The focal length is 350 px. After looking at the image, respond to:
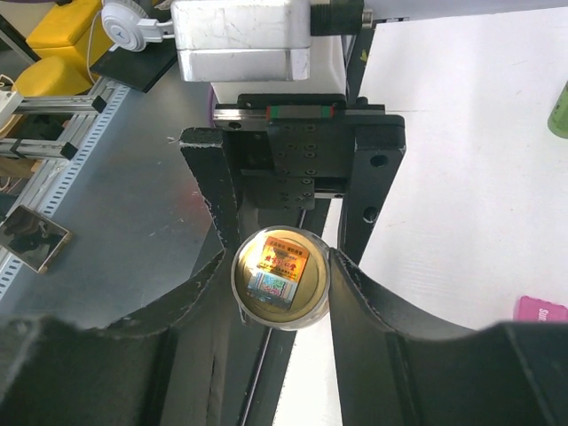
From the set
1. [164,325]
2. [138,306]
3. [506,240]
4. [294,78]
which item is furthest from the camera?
[138,306]

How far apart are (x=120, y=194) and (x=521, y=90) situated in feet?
2.070

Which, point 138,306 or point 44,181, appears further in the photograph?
point 44,181

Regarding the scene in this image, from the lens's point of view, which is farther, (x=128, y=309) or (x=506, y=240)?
(x=128, y=309)

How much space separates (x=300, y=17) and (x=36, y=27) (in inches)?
109.17

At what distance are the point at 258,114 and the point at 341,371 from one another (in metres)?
0.112

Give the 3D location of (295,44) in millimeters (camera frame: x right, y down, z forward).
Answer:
(3, -50, 99)

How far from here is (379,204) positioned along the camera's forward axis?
0.551 ft

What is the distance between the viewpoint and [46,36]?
2.010m

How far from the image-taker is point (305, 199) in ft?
0.714

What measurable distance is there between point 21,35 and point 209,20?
9.030 ft

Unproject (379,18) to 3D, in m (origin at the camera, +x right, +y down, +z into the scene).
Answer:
(0.173, -0.365, 0.628)

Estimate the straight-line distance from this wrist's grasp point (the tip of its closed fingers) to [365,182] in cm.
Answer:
5.2

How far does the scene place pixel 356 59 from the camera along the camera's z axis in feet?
1.921

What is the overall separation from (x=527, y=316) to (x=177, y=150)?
1.780 ft

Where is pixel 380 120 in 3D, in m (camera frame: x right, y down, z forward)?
(0.040, -0.041, 0.146)

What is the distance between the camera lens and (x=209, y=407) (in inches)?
3.40

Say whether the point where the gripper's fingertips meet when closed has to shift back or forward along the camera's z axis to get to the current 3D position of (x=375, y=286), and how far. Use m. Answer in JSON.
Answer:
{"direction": "back", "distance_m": 0.047}

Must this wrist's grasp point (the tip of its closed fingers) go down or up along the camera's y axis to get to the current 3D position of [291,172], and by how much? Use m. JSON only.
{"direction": "up", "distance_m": 0.042}

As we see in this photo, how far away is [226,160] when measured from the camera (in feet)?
0.515

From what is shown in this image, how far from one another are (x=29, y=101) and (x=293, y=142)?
90.9 cm

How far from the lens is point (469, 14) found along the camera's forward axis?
56.4cm

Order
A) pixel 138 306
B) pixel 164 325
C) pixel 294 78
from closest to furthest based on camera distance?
pixel 164 325, pixel 294 78, pixel 138 306

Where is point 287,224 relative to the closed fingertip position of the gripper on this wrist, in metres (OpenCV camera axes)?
(0.004, -0.009, 0.321)

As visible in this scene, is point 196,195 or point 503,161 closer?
point 503,161

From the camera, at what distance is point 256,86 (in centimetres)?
15.1

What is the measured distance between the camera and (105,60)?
0.782 m
